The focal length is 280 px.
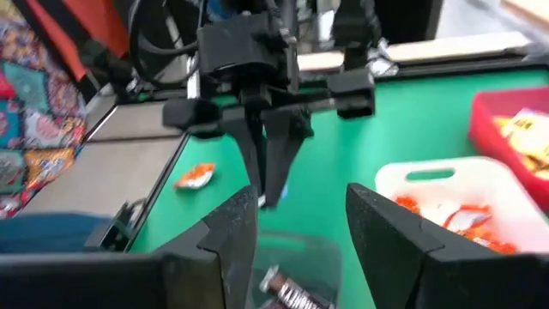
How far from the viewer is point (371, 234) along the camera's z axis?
0.08 m

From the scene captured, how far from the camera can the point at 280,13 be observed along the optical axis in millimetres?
250

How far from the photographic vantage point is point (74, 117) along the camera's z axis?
97.44 inches

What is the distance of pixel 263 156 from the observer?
241 mm

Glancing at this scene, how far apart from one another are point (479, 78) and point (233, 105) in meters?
0.58

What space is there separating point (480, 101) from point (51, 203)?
7.462ft

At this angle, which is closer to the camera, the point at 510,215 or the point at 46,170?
the point at 510,215

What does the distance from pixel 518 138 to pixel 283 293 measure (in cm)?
37.8

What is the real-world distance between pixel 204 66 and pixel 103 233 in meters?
0.30

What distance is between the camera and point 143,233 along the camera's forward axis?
1.391ft

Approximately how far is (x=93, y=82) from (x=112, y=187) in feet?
5.60

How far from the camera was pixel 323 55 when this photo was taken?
757 mm

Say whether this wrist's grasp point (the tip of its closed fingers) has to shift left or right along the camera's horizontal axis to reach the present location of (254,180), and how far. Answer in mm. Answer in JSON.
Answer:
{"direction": "left", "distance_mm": 26}

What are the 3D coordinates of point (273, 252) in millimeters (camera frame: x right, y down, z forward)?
(0, 113, 316)

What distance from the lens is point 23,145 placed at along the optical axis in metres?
1.92

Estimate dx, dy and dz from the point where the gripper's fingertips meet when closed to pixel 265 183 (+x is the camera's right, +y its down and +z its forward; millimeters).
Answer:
(-17, 6, 119)

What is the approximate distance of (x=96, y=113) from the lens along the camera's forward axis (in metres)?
2.71

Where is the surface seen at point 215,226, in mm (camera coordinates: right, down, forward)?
(-15, 19, 71)

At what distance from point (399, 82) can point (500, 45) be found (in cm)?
25.2

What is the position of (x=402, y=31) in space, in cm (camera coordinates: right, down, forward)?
(106.7, -100.6, 227.8)

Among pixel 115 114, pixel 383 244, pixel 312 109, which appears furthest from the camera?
pixel 115 114

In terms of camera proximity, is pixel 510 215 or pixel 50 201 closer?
pixel 510 215

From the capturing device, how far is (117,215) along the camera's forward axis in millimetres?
404

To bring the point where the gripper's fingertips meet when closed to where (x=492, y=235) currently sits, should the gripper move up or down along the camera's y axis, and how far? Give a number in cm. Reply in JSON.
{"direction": "down", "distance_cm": 6.6}

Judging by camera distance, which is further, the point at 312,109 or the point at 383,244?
the point at 312,109

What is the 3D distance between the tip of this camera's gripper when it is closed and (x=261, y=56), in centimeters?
12.0

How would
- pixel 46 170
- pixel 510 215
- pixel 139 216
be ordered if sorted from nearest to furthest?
pixel 510 215, pixel 139 216, pixel 46 170
